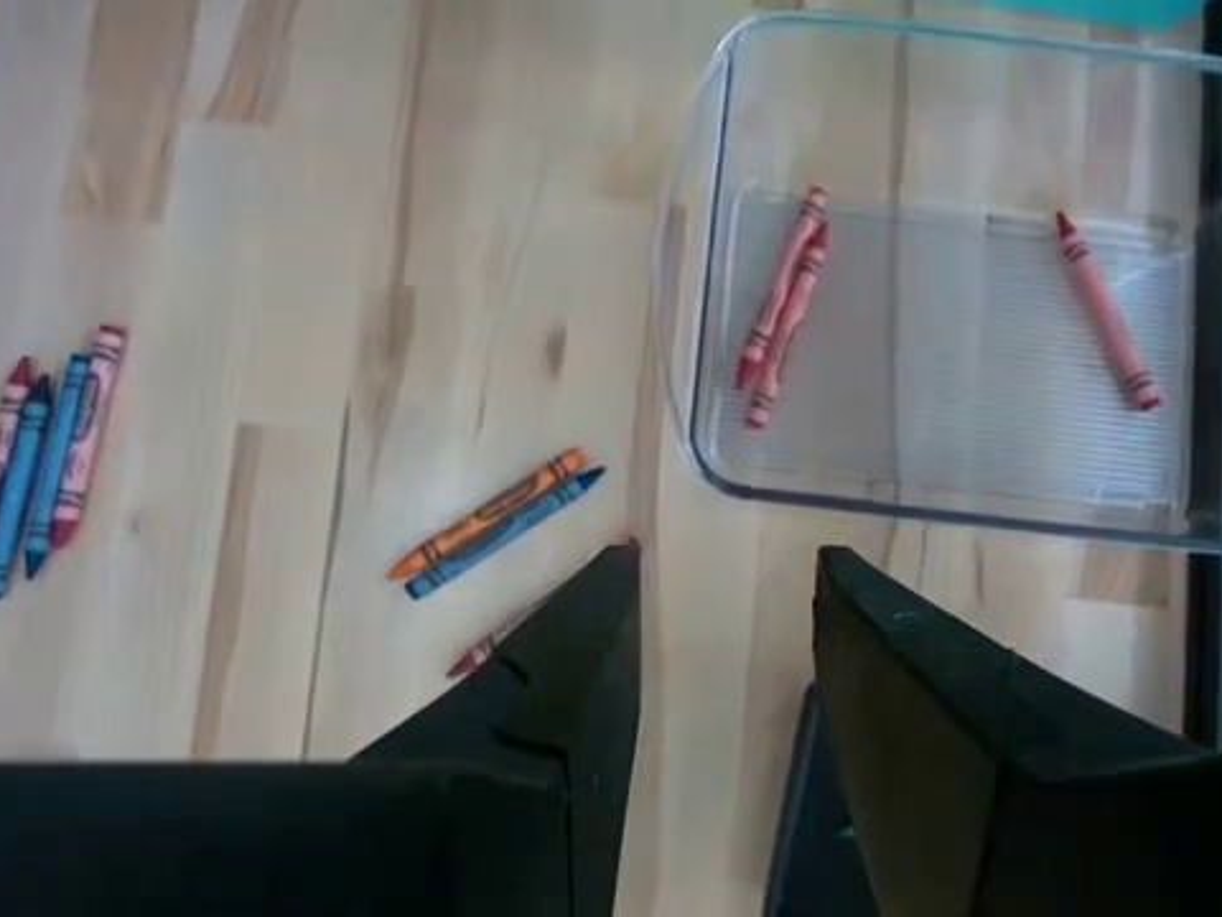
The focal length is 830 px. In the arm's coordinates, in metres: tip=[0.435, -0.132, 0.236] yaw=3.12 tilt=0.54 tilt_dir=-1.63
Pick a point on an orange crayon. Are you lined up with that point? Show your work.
Orange crayon: at (571, 462)
Where the gripper would land: (675, 600)
Error right in the picture: about -0.043 m
Error up in the picture: about 0.055 m
Picture right, in the arm's axes = (cos(yaw), sin(yaw)) = (cos(3.12), sin(3.12)) = (-1.000, 0.022)
Picture up, in the arm's axes = (-sin(yaw), cos(yaw)) = (-0.022, -1.000)
Move = error right * picture right + error up * picture up = -0.043 * (-1.000, 0.022) + 0.055 * (-0.022, -1.000) = (0.042, -0.056) m
New position = tip + move = (0.435, -0.132) + (0.042, -0.056) = (0.477, -0.188) m
Distance to move = sqrt(0.042^2 + (-0.056)^2) = 0.070 m
Lined up (within 0.02 m)? 0.070 >= 0.02, so no
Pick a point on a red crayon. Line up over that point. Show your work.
Red crayon: at (1118, 345)
Where the gripper would land: (675, 600)
Error right in the picture: about 0.190 m
Error up in the picture: about 0.108 m
Picture right, in the arm's axes = (cos(yaw), sin(yaw)) = (cos(3.12), sin(3.12)) = (-1.000, 0.022)
Picture up, in the arm's axes = (-sin(yaw), cos(yaw)) = (-0.022, -1.000)
Move = error right * picture right + error up * picture up = 0.190 * (-1.000, 0.022) + 0.108 * (-0.022, -1.000) = (-0.192, -0.104) m
New position = tip + move = (0.435, -0.132) + (-0.192, -0.104) = (0.243, -0.236) m
Distance to move = sqrt((-0.192)^2 + (-0.104)^2) = 0.218 m
Lined up already (within 0.02 m)? 0.218 >= 0.02, so no
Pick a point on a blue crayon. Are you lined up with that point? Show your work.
Blue crayon: at (39, 403)
Where the gripper would land: (675, 600)
Error right in the picture: about -0.259 m
Error up in the picture: about 0.075 m
Picture right, in the arm's axes = (cos(yaw), sin(yaw)) = (cos(3.12), sin(3.12)) = (-1.000, 0.022)
Picture up, in the arm's axes = (-sin(yaw), cos(yaw)) = (-0.022, -1.000)
Move = error right * picture right + error up * picture up = -0.259 * (-1.000, 0.022) + 0.075 * (-0.022, -1.000) = (0.257, -0.081) m
New position = tip + move = (0.435, -0.132) + (0.257, -0.081) = (0.692, -0.213) m
Distance to move = sqrt(0.257^2 + (-0.081)^2) = 0.269 m
Lined up (within 0.02 m)? 0.269 >= 0.02, so no
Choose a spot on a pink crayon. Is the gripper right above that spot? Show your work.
Pink crayon: at (113, 334)
Where the gripper would land: (675, 600)
Error right in the picture: about -0.232 m
Error up in the picture: about 0.105 m
Picture right, in the arm's axes = (cos(yaw), sin(yaw)) = (cos(3.12), sin(3.12)) = (-1.000, 0.022)
Picture up, in the arm's axes = (-sin(yaw), cos(yaw)) = (-0.022, -1.000)
Move = error right * picture right + error up * picture up = -0.232 * (-1.000, 0.022) + 0.105 * (-0.022, -1.000) = (0.230, -0.110) m
New position = tip + move = (0.435, -0.132) + (0.230, -0.110) = (0.665, -0.242) m
Distance to move = sqrt(0.230^2 + (-0.110)^2) = 0.255 m
Lined up (within 0.02 m)? 0.255 >= 0.02, so no
